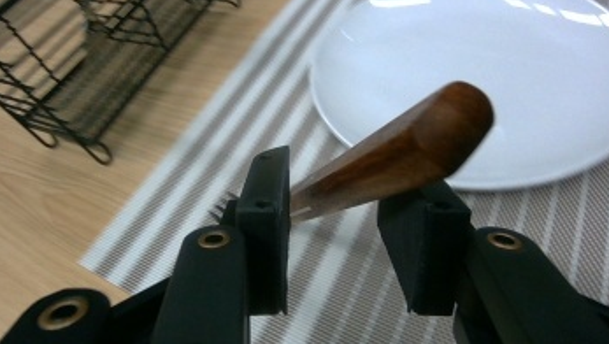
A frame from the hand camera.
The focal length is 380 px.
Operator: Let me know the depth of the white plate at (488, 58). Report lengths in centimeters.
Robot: In this image, the depth of the white plate at (488, 58) is roughly 26.8 cm.
